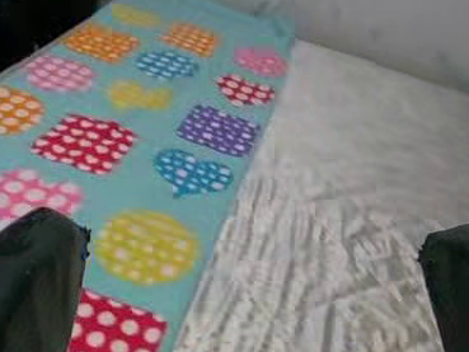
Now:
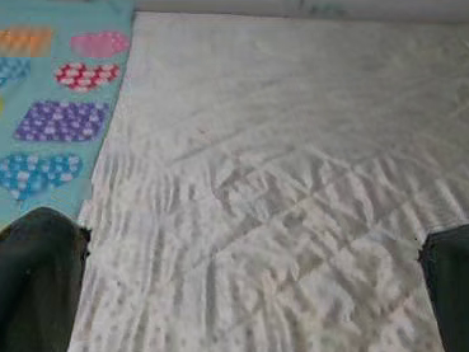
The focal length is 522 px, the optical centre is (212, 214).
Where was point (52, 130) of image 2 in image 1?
[209, 136]
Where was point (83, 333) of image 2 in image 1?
[216, 334]
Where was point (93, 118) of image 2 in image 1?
[245, 135]
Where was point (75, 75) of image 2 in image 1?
[235, 87]
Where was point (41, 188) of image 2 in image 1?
[195, 189]
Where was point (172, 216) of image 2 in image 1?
[303, 252]
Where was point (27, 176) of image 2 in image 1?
[184, 174]
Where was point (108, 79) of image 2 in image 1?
[263, 100]
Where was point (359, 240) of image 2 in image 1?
hidden
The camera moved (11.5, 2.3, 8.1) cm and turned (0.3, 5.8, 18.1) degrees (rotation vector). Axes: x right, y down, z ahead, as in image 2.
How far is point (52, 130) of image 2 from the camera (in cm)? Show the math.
Same point in image 1: (209, 136)
Lens distortion: small
With the camera's turn undone = (209, 136) rotated by (-0.3, -5.8, -18.1) degrees = (133, 151)
Shift in x = 133 - 52 = 81 px
Pixels from centre = 133 - 212 = -79 px
Depth = (focal length * move right - pixels from centre * move ahead) / shift = (522 * 11.5 - (-79) * 8.1) / 81 = (6003 - (-639.9)) / 81 = 6642.9 / 81 = 82.0 cm
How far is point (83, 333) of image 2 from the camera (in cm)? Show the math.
Same point in image 1: (216, 334)
Lens distortion: small
With the camera's turn undone = (216, 334) rotated by (-0.3, -5.8, -18.1) degrees = (202, 338)
Shift in x = 202 - 83 = 119 px
Pixels from centre = 202 - 212 = -10 px
Depth = (focal length * move right - pixels from centre * move ahead) / shift = (522 * 11.5 - (-10) * 8.1) / 119 = (6003 - (-81)) / 119 = 6084 / 119 = 51.1 cm
